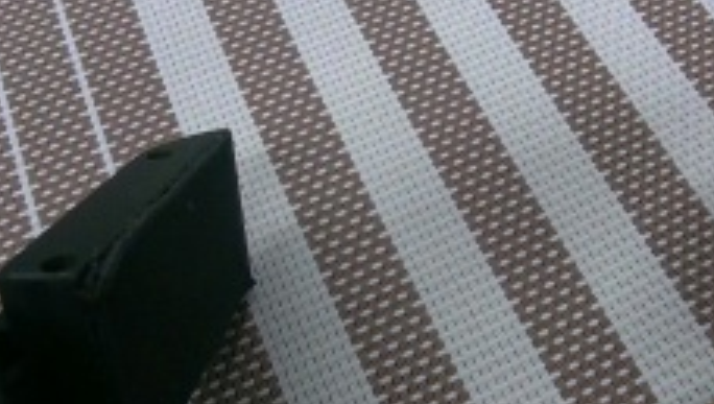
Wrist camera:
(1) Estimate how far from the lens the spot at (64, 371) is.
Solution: Approx. 0.068 m.
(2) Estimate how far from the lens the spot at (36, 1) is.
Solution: Approx. 0.132 m.
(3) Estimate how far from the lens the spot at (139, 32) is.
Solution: Approx. 0.126 m.
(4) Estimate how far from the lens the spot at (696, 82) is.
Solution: Approx. 0.106 m.
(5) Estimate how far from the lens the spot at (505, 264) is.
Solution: Approx. 0.099 m.
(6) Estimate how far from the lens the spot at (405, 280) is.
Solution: Approx. 0.100 m.
